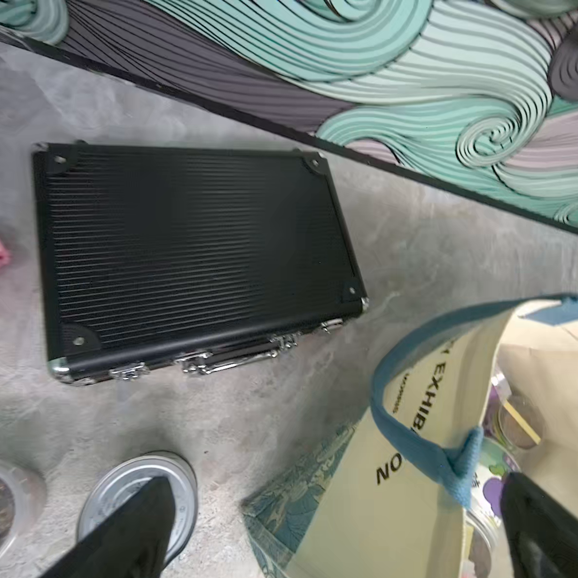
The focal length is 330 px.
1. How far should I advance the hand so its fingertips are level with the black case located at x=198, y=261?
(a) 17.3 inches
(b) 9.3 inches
b
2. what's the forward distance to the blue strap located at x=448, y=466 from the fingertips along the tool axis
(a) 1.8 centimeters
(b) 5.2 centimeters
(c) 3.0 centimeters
b
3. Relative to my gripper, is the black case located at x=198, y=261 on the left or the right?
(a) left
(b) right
a
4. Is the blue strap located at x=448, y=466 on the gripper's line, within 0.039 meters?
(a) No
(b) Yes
a
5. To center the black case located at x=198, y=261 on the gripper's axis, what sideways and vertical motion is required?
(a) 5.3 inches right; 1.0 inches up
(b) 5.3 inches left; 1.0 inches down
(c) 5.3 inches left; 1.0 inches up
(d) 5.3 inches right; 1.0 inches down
b
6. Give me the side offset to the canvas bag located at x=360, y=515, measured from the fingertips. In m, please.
0.016 meters right.
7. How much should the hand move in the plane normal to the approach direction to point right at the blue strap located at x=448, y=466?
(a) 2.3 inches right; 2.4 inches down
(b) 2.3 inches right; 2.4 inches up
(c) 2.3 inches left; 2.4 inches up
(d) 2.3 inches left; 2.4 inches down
a
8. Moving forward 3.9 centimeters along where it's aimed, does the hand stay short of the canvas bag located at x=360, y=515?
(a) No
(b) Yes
b
